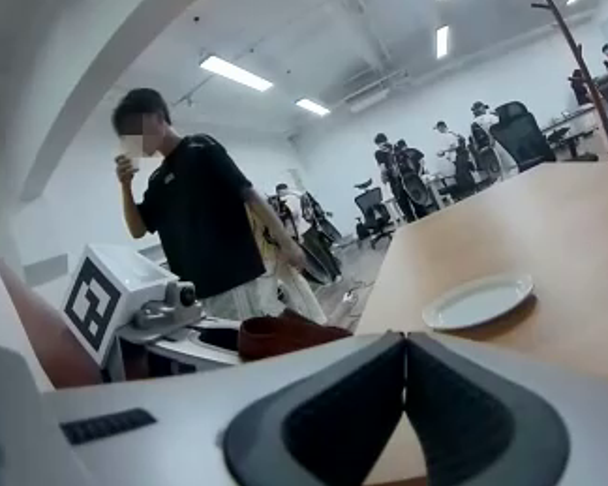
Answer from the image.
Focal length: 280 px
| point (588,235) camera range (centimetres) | 30 |
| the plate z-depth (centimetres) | 35 |
